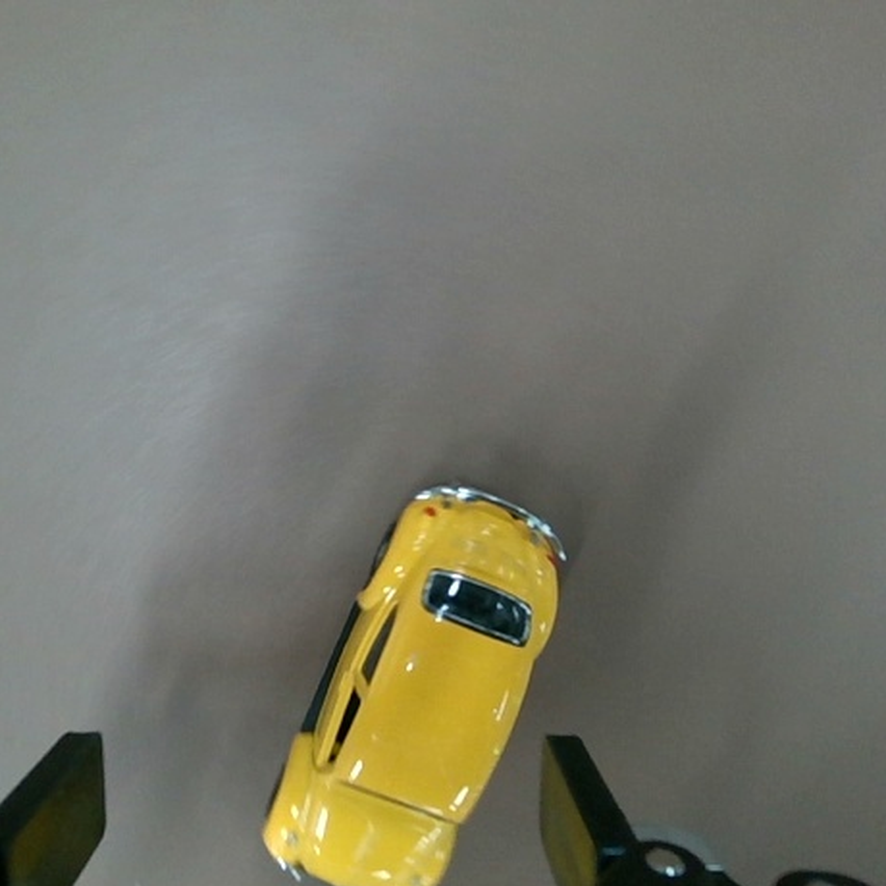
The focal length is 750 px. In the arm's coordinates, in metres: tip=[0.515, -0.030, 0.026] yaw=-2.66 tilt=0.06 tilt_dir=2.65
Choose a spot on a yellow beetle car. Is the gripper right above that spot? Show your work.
Yellow beetle car: at (397, 746)
Going straight down, the gripper lands at: (326, 732)
Error right in the image ≈ 0.017 m
Error up in the image ≈ -0.001 m
Image right, in the arm's axes = (cos(yaw), sin(yaw)) = (cos(-2.66), sin(-2.66)) = (-0.886, -0.463)
Image up, in the arm's axes = (-sin(yaw), cos(yaw)) = (0.463, -0.886)
Move = error right × image right + error up × image up = 0.017 × (-0.886, -0.463) + (-0.001) × (0.463, -0.886) = (-0.016, -0.007) m
Target = tip + move = (0.515, -0.030) + (-0.016, -0.007) = (0.499, -0.037) m
Length of the move = √((-0.016)² + (-0.007)²) = 0.017 m
Lined up (within 0.02 m)? 0.017 < 0.02, so yes
